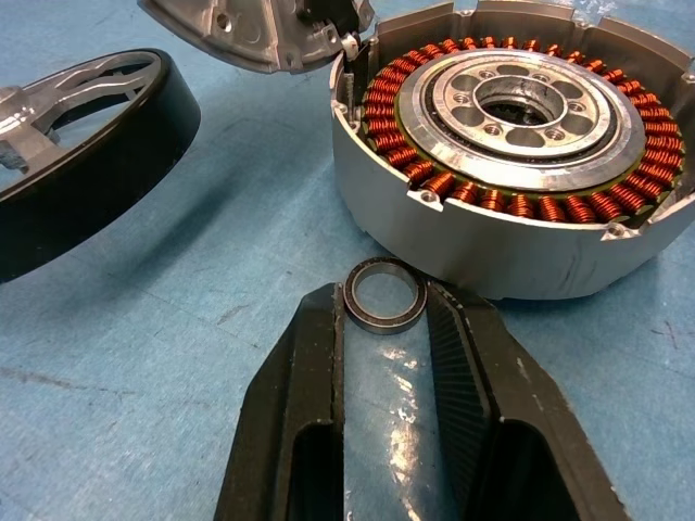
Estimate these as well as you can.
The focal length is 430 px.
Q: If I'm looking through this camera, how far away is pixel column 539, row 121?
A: ~11.5 centimetres
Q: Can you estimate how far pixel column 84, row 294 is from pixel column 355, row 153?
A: ~7.6 centimetres
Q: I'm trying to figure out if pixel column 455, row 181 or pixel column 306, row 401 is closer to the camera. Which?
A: pixel column 306, row 401
